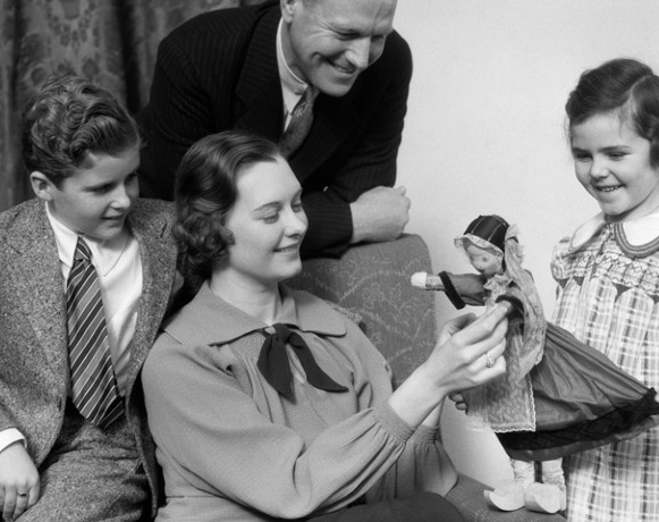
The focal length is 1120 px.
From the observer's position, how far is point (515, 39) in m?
3.68

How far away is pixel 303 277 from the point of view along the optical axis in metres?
2.76

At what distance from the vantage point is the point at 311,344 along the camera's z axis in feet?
7.81

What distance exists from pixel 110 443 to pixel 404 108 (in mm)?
1192

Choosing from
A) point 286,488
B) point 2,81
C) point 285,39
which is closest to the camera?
point 286,488

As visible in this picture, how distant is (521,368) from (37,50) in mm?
1919

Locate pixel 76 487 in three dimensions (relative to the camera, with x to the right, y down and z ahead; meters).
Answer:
(-0.49, 0.44, 2.19)

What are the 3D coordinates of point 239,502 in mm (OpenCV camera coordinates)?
(-171, 460, 2137)

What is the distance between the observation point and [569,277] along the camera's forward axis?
2457 millimetres

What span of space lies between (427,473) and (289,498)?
1.42 ft

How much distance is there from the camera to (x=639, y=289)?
2.29 meters

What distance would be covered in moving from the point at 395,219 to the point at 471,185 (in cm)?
105

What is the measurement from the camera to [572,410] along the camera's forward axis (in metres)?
2.10

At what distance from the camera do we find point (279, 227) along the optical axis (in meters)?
2.29

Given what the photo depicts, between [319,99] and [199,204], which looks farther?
[319,99]

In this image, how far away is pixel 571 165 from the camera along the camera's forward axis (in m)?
3.73

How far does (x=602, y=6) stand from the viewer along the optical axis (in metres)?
3.61

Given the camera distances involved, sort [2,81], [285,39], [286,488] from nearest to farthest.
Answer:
1. [286,488]
2. [285,39]
3. [2,81]

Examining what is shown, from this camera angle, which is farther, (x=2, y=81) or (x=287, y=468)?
(x=2, y=81)

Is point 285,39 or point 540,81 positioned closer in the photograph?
point 285,39

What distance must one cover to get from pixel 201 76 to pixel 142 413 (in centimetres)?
85

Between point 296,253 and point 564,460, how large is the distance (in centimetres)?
73

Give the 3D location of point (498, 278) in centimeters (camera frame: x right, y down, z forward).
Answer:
(30, 3, 197)
